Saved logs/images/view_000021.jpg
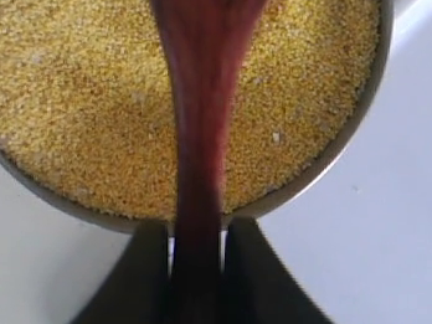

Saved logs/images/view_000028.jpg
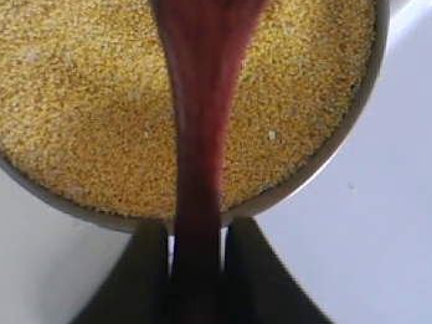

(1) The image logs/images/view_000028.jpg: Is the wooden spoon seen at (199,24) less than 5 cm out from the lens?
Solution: no
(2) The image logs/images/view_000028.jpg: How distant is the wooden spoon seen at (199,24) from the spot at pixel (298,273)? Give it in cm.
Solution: 21.6
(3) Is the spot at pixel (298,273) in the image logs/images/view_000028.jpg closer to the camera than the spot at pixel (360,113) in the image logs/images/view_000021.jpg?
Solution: no
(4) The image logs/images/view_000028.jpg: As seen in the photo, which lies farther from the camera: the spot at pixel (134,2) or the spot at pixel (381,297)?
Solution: spot at pixel (381,297)
